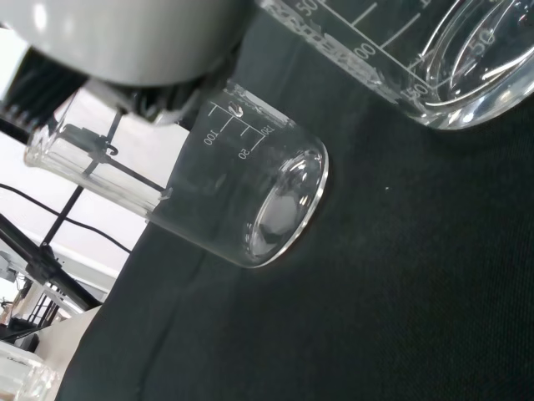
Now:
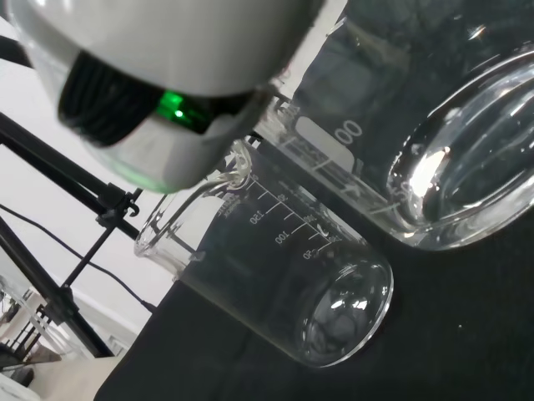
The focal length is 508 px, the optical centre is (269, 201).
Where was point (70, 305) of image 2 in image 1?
[52, 262]
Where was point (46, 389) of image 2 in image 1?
[47, 350]
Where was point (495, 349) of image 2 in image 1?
[418, 203]
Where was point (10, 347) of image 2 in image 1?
[31, 322]
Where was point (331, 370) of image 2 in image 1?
[269, 266]
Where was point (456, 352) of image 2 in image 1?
[382, 216]
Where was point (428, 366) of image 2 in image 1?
[356, 238]
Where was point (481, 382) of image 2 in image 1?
[404, 240]
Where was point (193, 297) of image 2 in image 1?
[161, 233]
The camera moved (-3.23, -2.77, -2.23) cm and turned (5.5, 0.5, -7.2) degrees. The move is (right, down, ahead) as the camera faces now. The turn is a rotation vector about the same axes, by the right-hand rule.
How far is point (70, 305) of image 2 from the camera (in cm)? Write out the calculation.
Same point in image 1: (52, 262)
Lens distortion: small
Without the rotation = (52, 262) rotated by (-5.5, -0.5, 7.2) degrees = (35, 284)
Disparity in x = 35 − 70 = -35 px
Pixels from centre = 35 − 269 = -234 px
Depth = (focal length × move right − pixels from centre × move ahead) / disparity = (508 × (-3.23) − (-234) × (-2.23)) / (-35) = (-1640.84 − 521.82) / (-35) = -2162.66 / (-35) = 61.8 cm
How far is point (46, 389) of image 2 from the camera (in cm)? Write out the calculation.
Same point in image 1: (47, 350)
Lens distortion: small
Without the rotation = (47, 350) rotated by (-5.5, -0.5, 7.2) degrees = (14, 374)
Disparity in x = 14 − 46 = -32 px
Pixels from centre = 14 − 269 = -255 px
Depth = (focal length × move right − pixels from centre × move ahead) / disparity = (508 × (-3.23) − (-255) × (-2.23)) / (-32) = (-1640.84 − 568.65) / (-32) = -2209.49 / (-32) = 69.0 cm
